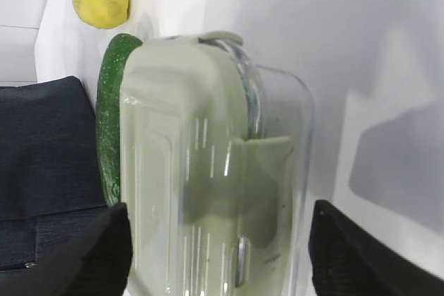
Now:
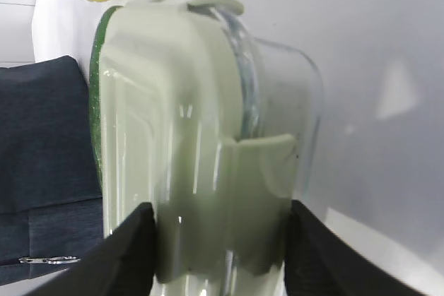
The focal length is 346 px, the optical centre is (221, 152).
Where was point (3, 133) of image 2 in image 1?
[14, 146]
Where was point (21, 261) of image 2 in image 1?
[27, 265]
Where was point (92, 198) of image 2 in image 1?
[95, 206]
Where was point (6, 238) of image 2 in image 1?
[15, 243]
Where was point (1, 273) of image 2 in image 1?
[8, 278]
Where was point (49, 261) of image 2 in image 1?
hidden
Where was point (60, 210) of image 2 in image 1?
[65, 217]
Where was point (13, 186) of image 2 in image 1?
[22, 195]
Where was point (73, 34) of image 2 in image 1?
[78, 56]
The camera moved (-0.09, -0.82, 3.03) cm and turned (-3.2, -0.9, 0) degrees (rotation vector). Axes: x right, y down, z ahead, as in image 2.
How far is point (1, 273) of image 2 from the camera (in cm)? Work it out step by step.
Same point in image 1: (8, 278)
Lens distortion: small
With the camera's turn undone = (8, 278) rotated by (3.2, 0.9, 0) degrees = (19, 255)
Parallax in x = 19 - 1 = 18 px
Pixels from centre = 19 - 221 = -202 px
Depth = (focal length × move right - pixels from centre × move ahead) / parallax = (346 × (-0.09) - (-202) × 3.03) / 18 = (-31.14 - (-612.06)) / 18 = 580.92 / 18 = 32.3 cm
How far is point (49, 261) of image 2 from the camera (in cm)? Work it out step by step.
Same point in image 1: hidden, so can't triangulate
Depth by eye ≈ 34.7 cm
